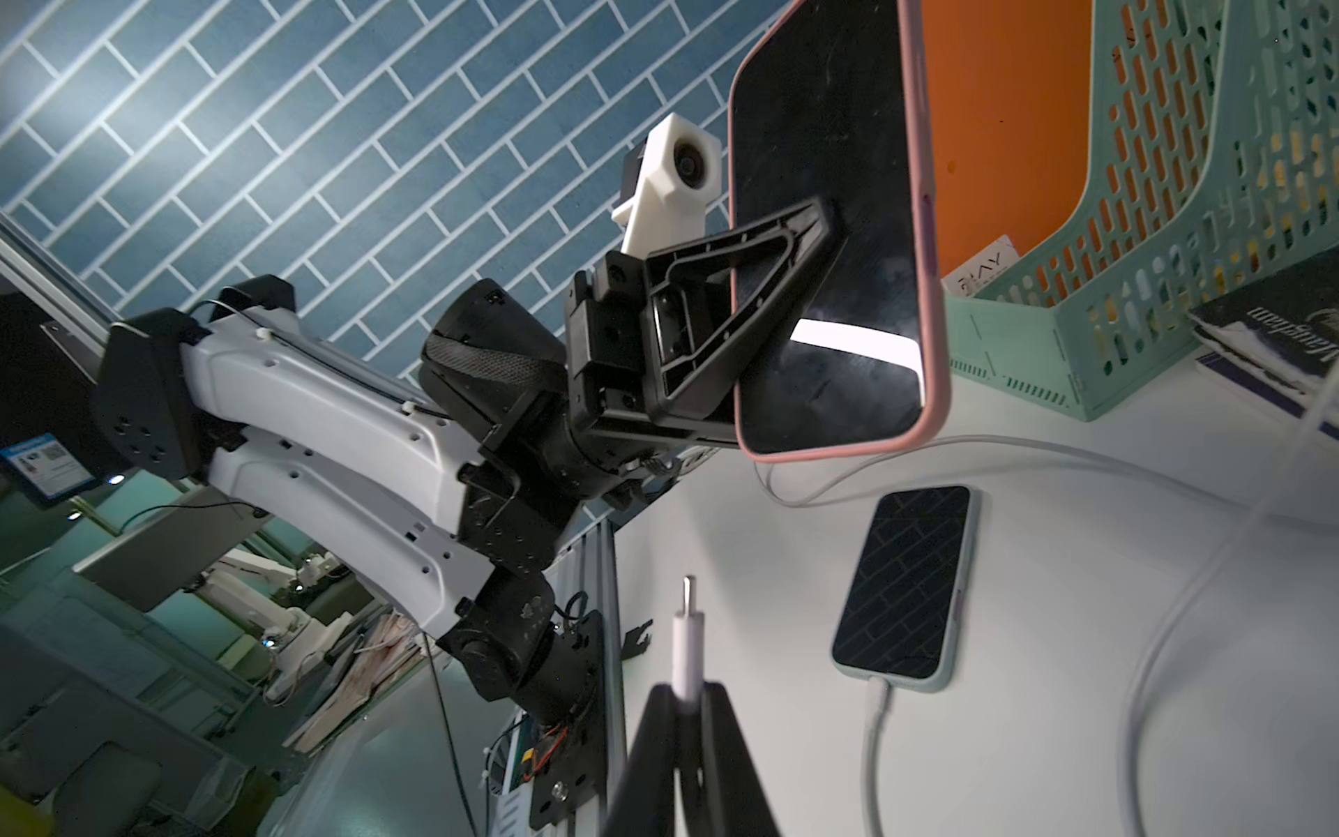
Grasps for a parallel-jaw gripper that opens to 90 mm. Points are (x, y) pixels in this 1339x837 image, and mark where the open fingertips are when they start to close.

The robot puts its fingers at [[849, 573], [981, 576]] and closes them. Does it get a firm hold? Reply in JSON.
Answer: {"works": true}

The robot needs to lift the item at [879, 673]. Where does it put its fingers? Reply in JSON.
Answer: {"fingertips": [[846, 581], [979, 589]]}

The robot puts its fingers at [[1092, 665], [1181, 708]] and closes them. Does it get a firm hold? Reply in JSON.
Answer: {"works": false, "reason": "slips"}

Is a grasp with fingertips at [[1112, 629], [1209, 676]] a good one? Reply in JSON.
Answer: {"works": true}

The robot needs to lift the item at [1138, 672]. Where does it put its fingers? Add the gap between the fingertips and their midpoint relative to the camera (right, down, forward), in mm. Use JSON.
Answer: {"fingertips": [[1103, 639], [1206, 684]], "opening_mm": 37, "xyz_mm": [221, 98, 218]}

